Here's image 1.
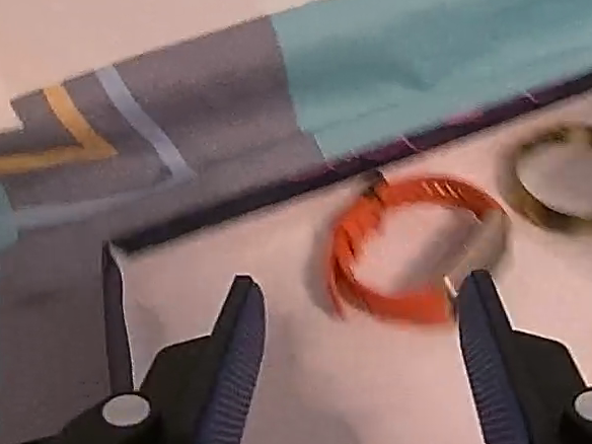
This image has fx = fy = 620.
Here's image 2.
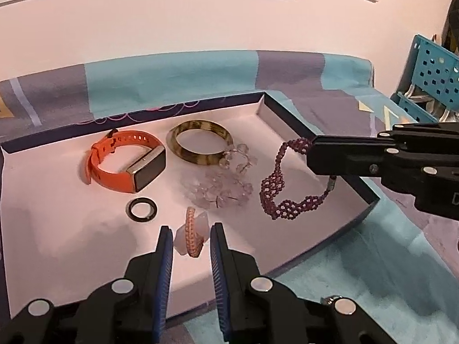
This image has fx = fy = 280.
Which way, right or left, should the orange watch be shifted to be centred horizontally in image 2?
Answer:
Right.
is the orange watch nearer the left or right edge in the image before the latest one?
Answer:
Right.
